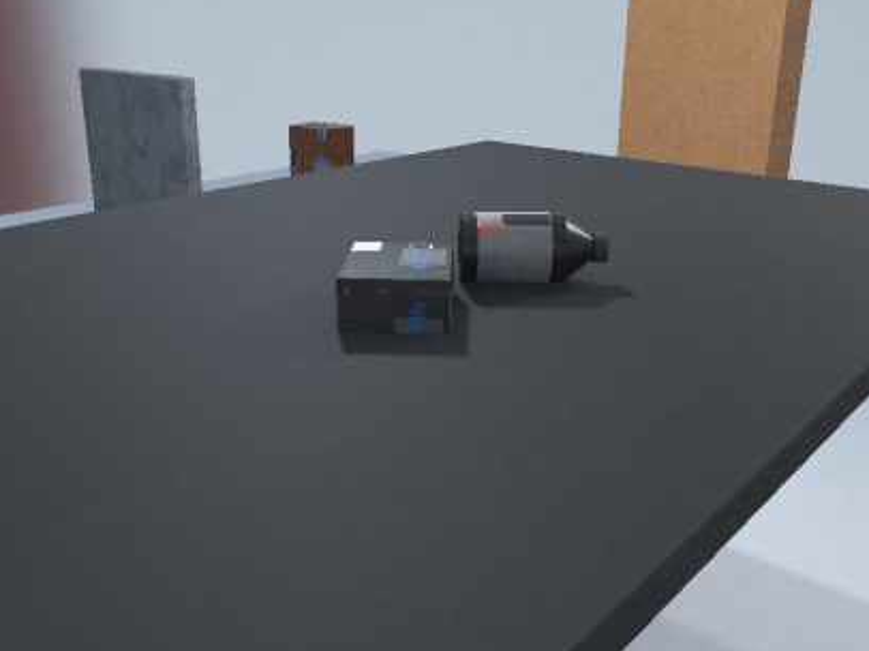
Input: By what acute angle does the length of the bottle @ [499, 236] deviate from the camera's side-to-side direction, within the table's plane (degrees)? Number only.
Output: 2
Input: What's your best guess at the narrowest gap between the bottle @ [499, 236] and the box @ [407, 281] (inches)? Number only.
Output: 0.3
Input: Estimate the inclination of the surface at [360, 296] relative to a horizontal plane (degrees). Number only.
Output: 90
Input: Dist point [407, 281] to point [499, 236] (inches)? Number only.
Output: 5.8
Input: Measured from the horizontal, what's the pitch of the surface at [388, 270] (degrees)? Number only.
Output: 2
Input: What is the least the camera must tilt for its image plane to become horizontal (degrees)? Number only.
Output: 70
